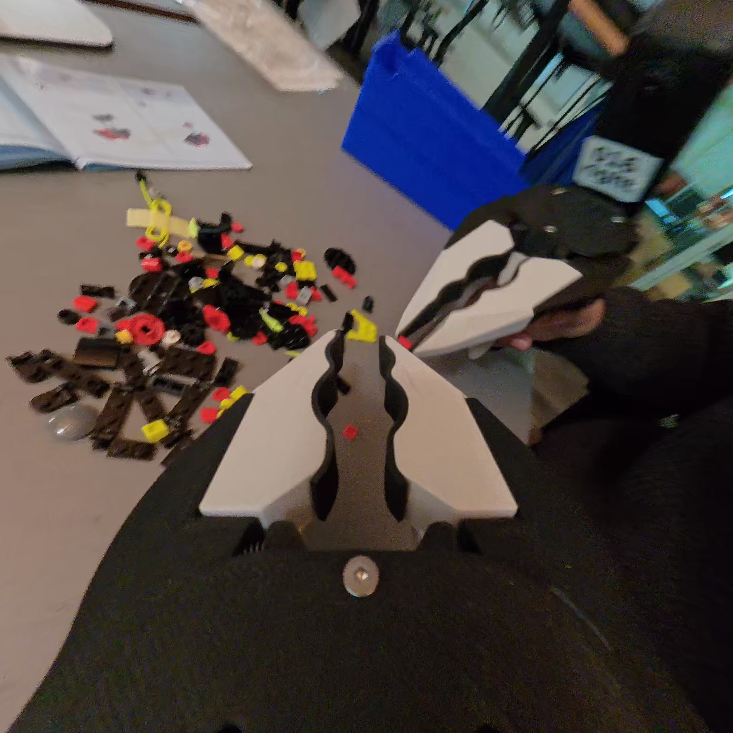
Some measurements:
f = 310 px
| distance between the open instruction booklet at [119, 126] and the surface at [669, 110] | 341 mm |
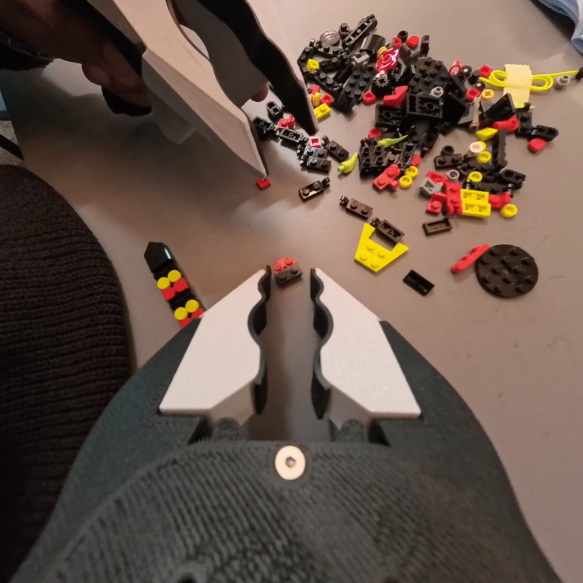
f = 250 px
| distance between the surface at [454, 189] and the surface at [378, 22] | 163 mm |
